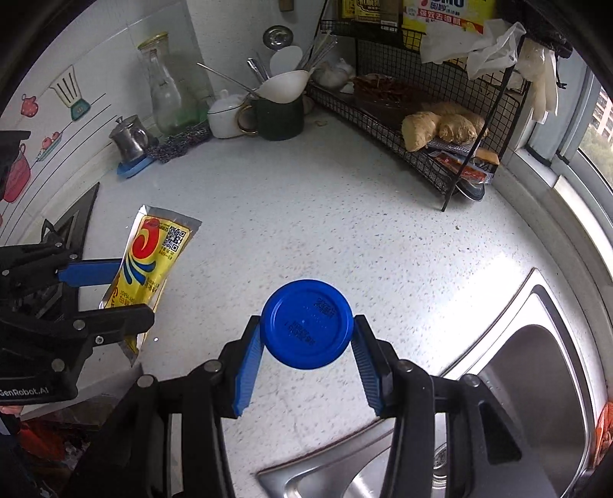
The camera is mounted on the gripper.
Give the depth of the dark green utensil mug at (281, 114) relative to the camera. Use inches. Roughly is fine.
The camera is 12 in from the dark green utensil mug at (281, 114).
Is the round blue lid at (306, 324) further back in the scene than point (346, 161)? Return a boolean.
False
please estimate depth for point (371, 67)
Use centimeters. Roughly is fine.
Depth: 34 cm.
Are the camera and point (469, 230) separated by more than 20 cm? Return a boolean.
True
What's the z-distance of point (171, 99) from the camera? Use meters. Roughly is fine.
Estimated at 0.34 m.
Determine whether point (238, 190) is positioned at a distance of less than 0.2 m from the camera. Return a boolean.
False
